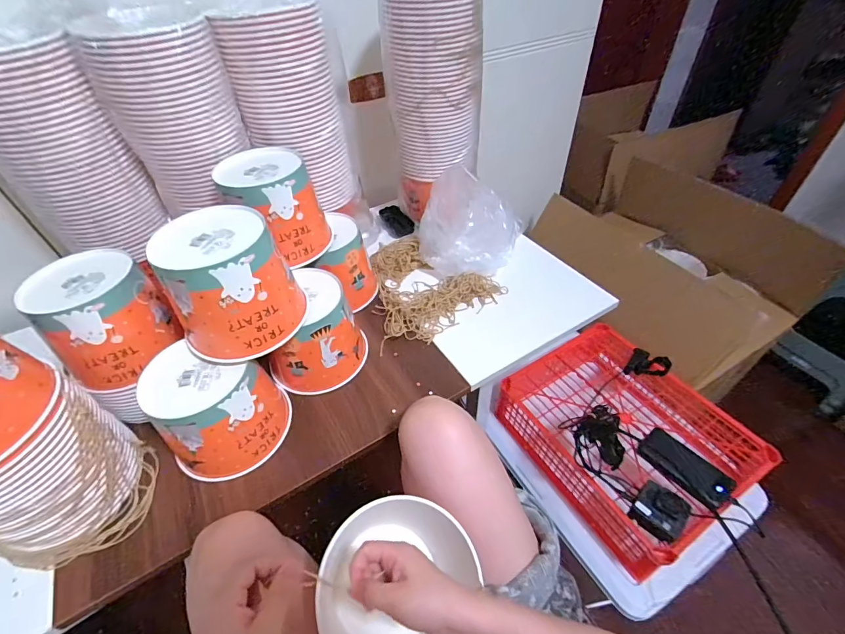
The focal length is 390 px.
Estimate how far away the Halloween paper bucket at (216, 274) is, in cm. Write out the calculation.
Edges: (192, 211), (265, 355)
Physical size ≈ 20.3 cm
Size in pixels = sqrt((265 - 192)^2 + (355 - 211)^2) = 161 px
Distance = focal length * physical size / size in pixels = 390 * 20.3 / 161 = 49.2 cm
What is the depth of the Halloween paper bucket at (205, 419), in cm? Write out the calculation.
Edges: (175, 343), (257, 467)
Physical size ≈ 19.7 cm
Size in pixels = sqrt((257 - 175)^2 + (467 - 343)^2) = 149 px
Distance = focal length * physical size / size in pixels = 390 * 19.7 / 149 = 51.6 cm
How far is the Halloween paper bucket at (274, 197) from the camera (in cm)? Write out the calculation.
Edges: (229, 156), (326, 251)
Physical size ≈ 21.0 cm
Size in pixels = sqrt((326 - 229)^2 + (251 - 156)^2) = 136 px
Distance = focal length * physical size / size in pixels = 390 * 21.0 / 136 = 60.2 cm
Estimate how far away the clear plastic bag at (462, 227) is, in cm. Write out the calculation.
Edges: (460, 164), (460, 274)
Physical size ≈ 21.2 cm
Size in pixels = 274 - 164 = 110 px
Distance = focal length * physical size / size in pixels = 390 * 21.2 / 110 = 75.2 cm
